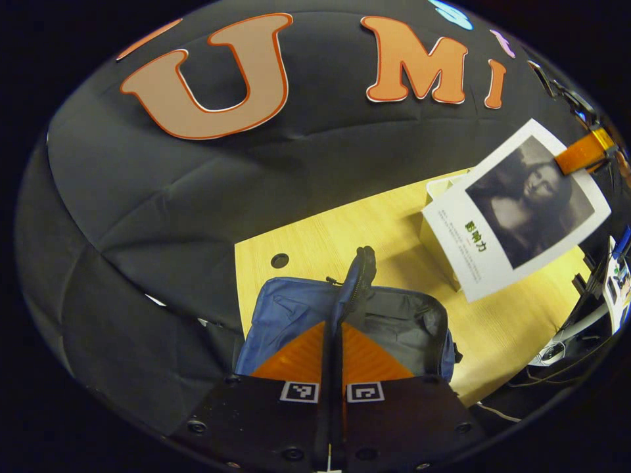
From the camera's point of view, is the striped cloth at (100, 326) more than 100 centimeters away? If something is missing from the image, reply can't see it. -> can't see it
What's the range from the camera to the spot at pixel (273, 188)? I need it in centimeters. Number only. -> 55.6
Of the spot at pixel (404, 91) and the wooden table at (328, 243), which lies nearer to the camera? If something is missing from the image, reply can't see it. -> spot at pixel (404, 91)
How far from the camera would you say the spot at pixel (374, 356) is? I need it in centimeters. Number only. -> 9.2
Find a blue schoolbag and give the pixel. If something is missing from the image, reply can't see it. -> (292, 309)
